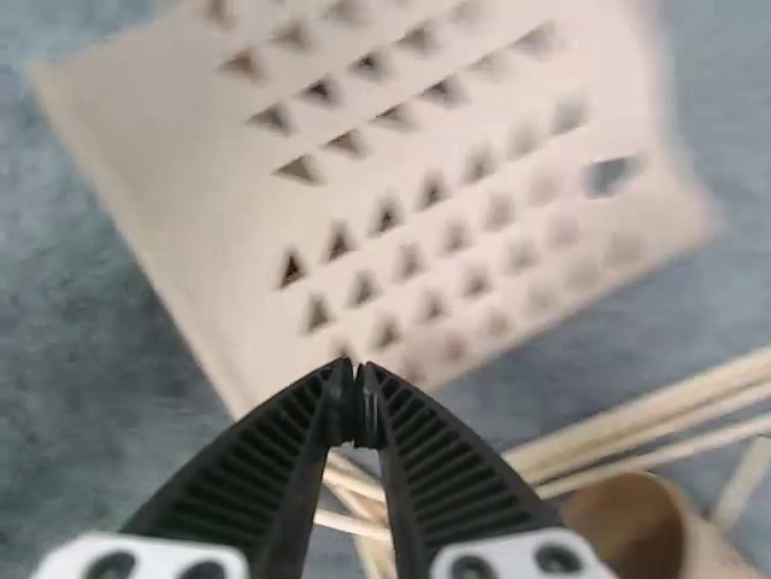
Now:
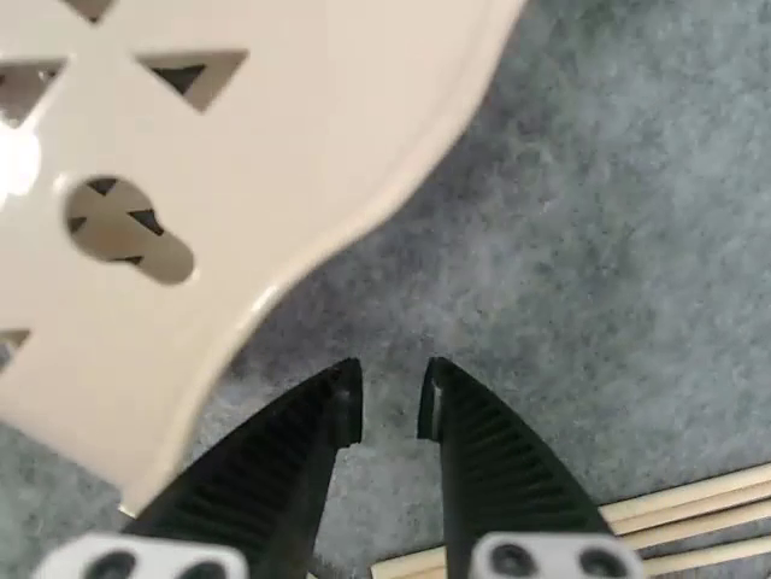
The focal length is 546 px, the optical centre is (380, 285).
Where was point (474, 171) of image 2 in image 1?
hidden
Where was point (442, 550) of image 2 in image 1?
hidden
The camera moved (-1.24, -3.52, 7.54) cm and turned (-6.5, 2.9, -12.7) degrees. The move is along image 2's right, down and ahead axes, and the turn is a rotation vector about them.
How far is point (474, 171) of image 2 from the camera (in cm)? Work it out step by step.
Match in image 1: hidden, so can't triangulate
Depth ≈ 16.5 cm
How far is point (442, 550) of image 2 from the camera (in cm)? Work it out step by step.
Match in image 1: hidden, so can't triangulate
Depth ≈ 18.6 cm
